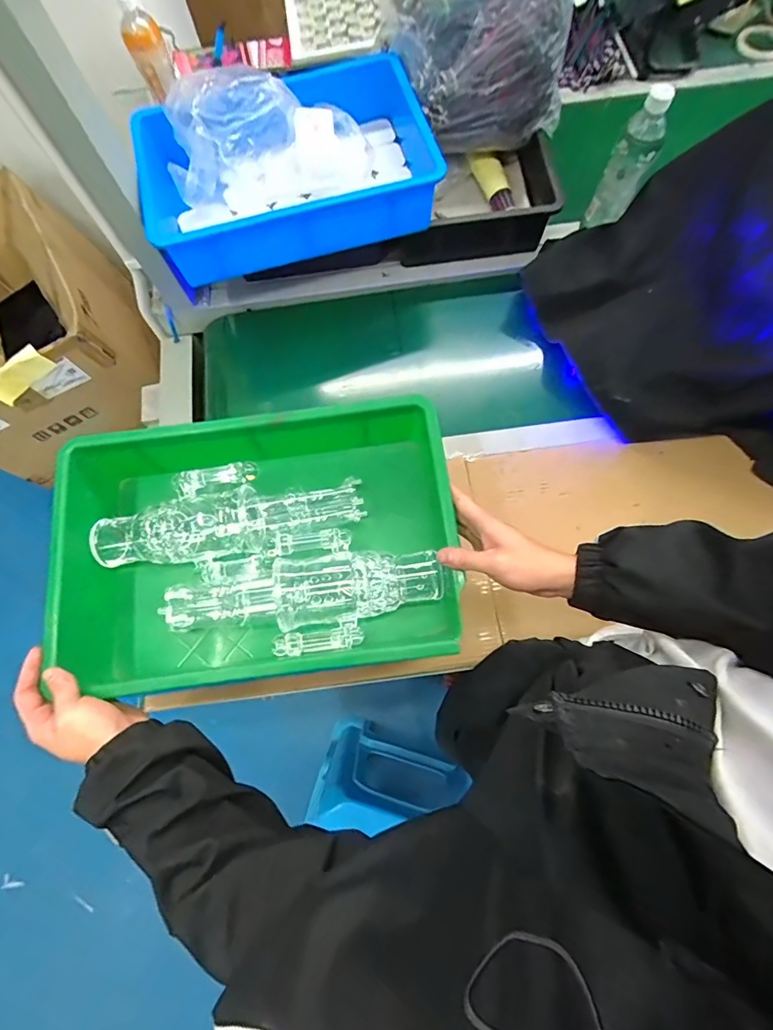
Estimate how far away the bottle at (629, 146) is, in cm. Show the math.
Endpoints: (670, 84), (592, 227)
Actual size ≈ 24.4 cm
Size in the image = √((670 - 592)² + (227 - 84)²) = 163 px
Focal length ≈ 450 px
Distance = focal length · actual size / size in the image = 450 · 24.4 / 163 = 67.4 cm
